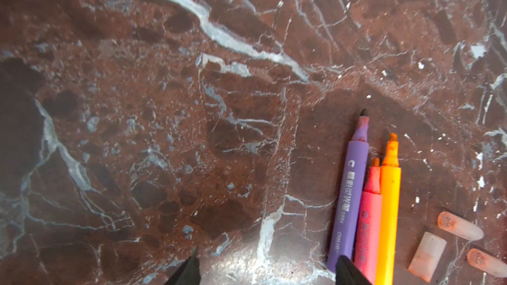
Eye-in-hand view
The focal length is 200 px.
Best lateral move for the gripper to clear the purple pen at (350, 197): left.
As seen in the photo, from the gripper the uncapped pink-red pen at (369, 222) is off to the right.
In image coordinates, the gripper lies on the following side of the uncapped orange pen at (389, 216): left.
